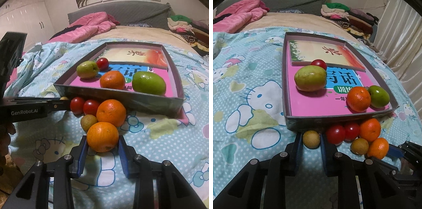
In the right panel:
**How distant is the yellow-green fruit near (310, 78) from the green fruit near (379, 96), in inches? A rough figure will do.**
That's roughly 5 inches.

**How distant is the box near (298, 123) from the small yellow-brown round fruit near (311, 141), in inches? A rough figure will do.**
That's roughly 1 inch.

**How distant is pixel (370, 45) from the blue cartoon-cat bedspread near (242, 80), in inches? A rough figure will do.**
That's roughly 68 inches.

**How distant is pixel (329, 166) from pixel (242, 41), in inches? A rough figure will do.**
That's roughly 16 inches.

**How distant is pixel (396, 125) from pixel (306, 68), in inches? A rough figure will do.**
That's roughly 9 inches.

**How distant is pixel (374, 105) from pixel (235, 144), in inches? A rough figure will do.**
That's roughly 9 inches.

